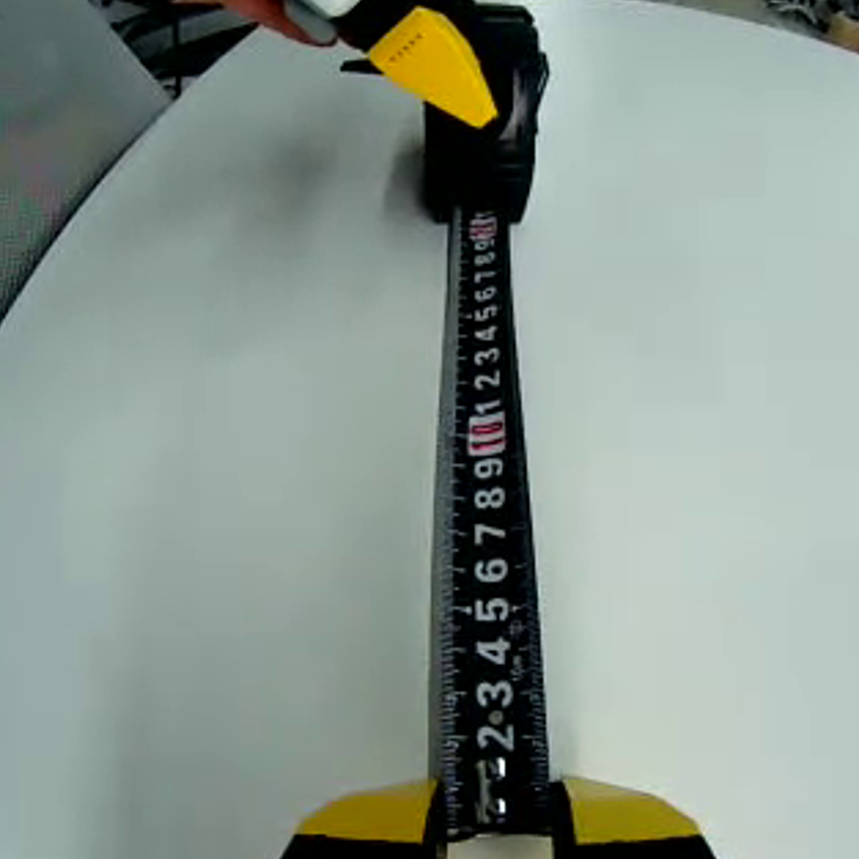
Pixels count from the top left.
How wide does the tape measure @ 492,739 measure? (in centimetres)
2.2
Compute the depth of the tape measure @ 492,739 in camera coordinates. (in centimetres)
11.4
